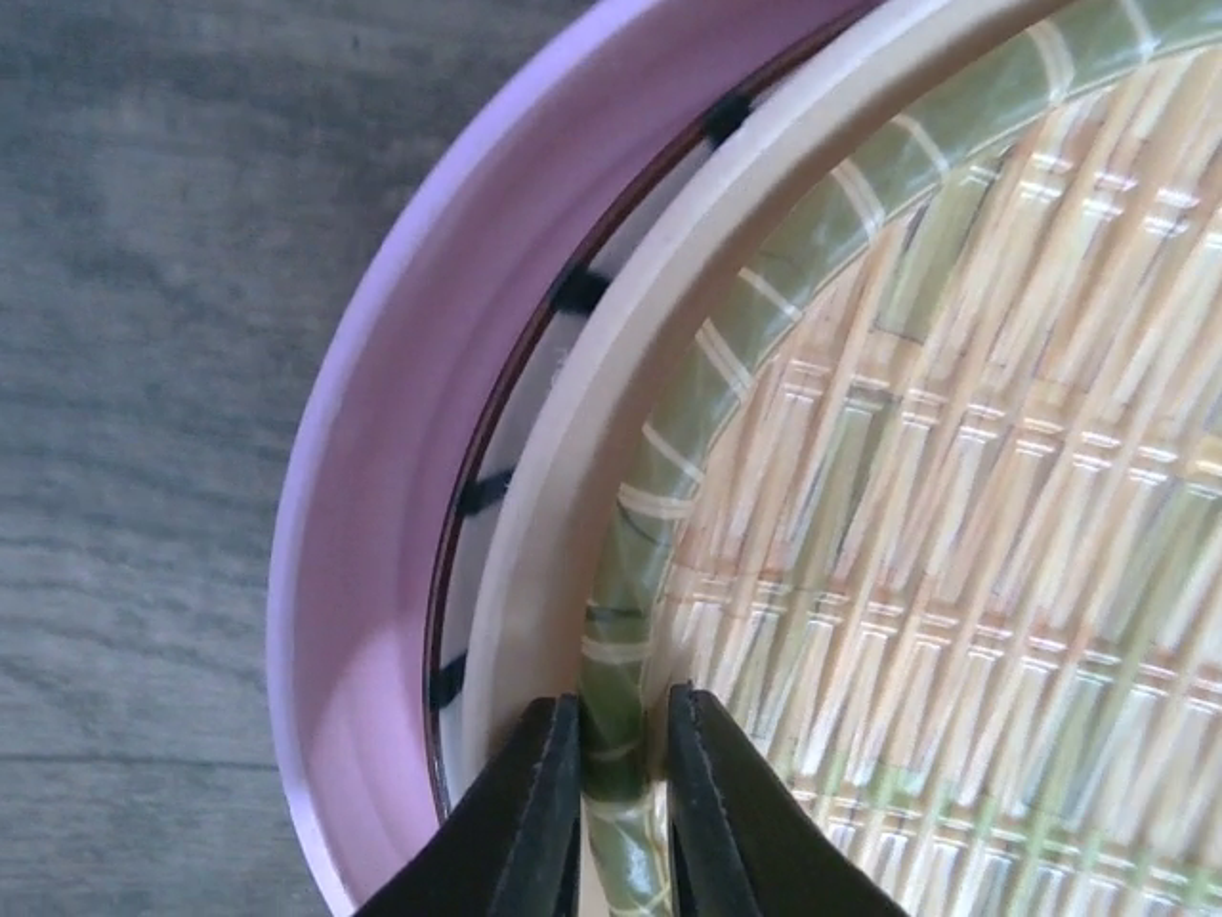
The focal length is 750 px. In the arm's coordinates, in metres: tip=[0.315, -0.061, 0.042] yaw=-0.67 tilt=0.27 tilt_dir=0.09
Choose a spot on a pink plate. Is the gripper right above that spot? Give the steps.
Pink plate: at (464, 268)
Where the gripper would land: (623, 737)
Gap right in the image ≈ -0.017 m
Gap up in the image ≈ 0.058 m
Image right, in the arm's axes = (cos(yaw), sin(yaw)) = (cos(-0.67), sin(-0.67)) = (0.784, -0.621)
Image up, in the arm's axes = (-sin(yaw), cos(yaw)) = (0.621, 0.784)
Move = gap right × image right + gap up × image up = -0.017 × (0.784, -0.621) + 0.058 × (0.621, 0.784) = (0.023, 0.056) m
New position = tip + move = (0.315, -0.061) + (0.023, 0.056) = (0.338, -0.005) m
Length of the move = √(0.023² + 0.056²) = 0.061 m
Lined up (within 0.02 m)? 0.061 ≥ 0.02, so no
